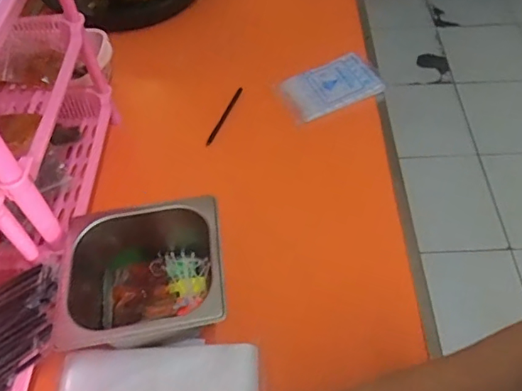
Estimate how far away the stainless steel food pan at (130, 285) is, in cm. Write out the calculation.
Endpoints: (58, 281), (224, 280)
Real span ≈ 19.5 cm
Span in the image = sqrt((224 - 58)^2 + (281 - 280)^2) = 166 px
Focal length ≈ 510 px
Depth = focal length * real span / span in the image = 510 * 19.5 / 166 = 59.9 cm
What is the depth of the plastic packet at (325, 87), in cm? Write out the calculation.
Endpoints: (289, 104), (374, 70)
Real span ≈ 16.0 cm
Span in the image = sqrt((374 - 289)^2 + (104 - 70)^2) = 92 px
Depth = focal length * real span / span in the image = 510 * 16.0 / 92 = 88.7 cm
